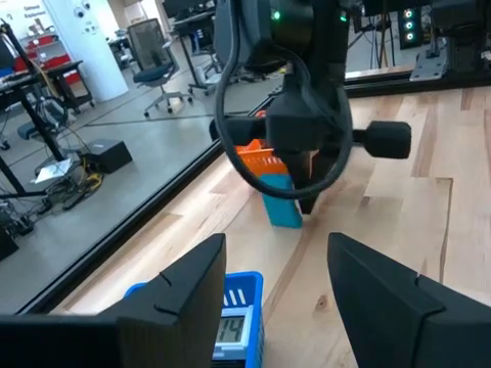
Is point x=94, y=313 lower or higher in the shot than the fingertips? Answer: lower
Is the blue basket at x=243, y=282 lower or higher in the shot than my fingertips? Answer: lower
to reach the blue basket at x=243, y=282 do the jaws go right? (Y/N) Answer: N
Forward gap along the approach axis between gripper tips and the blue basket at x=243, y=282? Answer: around 0.111 m
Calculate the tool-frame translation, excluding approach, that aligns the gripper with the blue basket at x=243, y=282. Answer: left 0.014 m, down 0.096 m
